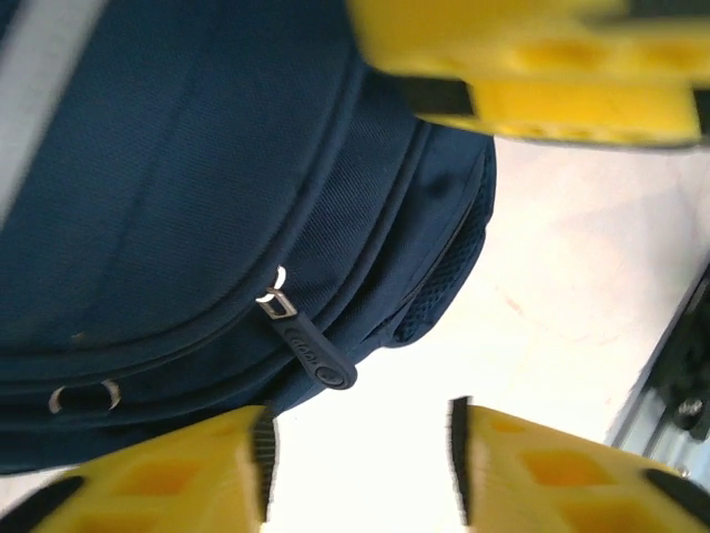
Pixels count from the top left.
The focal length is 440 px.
Quick one: depth of the surface at (558, 194)?
I'd say 12.2 in.
How far into the scene is the bag at (166, 167), counting from the camera?
The camera is 3.7 in from the bag at (166, 167).
Which is farther from the spot the photo was taken from, the surface at (206, 436) or the surface at (692, 237)?
The surface at (692, 237) sits farther back.
Give me the range from the camera to the surface at (464, 426).
Estimated at 3.6 in.
Which is at less depth: the surface at (210, 445) or the surface at (680, 291)?
The surface at (210, 445), it seems.
Tell me how far into the scene the surface at (465, 293) sits, measured from the camera.
Depth: 10.2 in.
